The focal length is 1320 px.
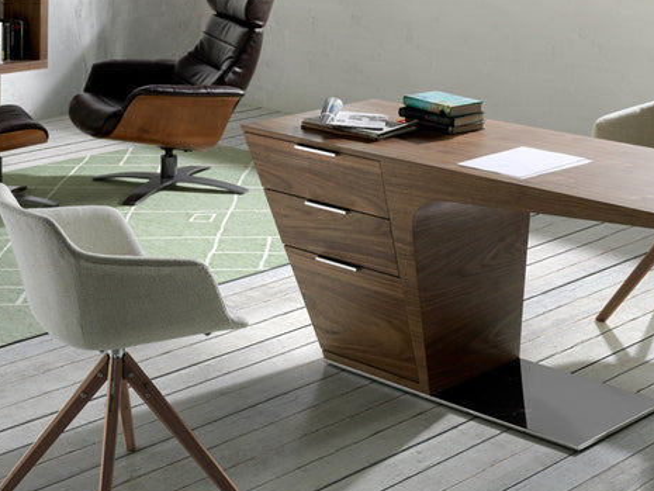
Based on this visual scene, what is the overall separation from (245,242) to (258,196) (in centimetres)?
75

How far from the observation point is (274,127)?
4.05 meters

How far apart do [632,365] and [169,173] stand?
275cm

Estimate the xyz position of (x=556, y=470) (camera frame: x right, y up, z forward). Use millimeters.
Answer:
(601, -590, 3509)

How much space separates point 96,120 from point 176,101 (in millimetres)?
383

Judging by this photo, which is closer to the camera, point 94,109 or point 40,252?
point 40,252

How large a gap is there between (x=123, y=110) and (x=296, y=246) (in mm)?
2035

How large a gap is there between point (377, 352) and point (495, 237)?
50 centimetres

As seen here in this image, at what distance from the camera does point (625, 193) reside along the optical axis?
3.39m

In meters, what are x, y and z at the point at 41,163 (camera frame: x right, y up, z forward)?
(-1.47, 0.42, 6.75)

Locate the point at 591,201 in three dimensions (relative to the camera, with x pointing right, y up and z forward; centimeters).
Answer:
(66, 11, 332)

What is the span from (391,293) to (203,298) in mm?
873

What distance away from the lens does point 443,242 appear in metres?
3.80

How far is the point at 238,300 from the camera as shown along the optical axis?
15.7 ft

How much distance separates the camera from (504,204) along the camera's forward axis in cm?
348

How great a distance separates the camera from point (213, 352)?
430cm

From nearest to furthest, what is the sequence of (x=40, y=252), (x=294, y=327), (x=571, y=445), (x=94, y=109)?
1. (x=40, y=252)
2. (x=571, y=445)
3. (x=294, y=327)
4. (x=94, y=109)

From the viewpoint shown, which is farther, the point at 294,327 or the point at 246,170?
the point at 246,170

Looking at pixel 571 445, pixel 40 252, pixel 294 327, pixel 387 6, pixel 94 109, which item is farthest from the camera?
pixel 387 6

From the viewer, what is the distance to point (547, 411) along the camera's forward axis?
151 inches

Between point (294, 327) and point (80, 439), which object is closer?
point (80, 439)

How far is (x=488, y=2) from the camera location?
22.8 feet

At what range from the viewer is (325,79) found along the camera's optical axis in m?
7.86
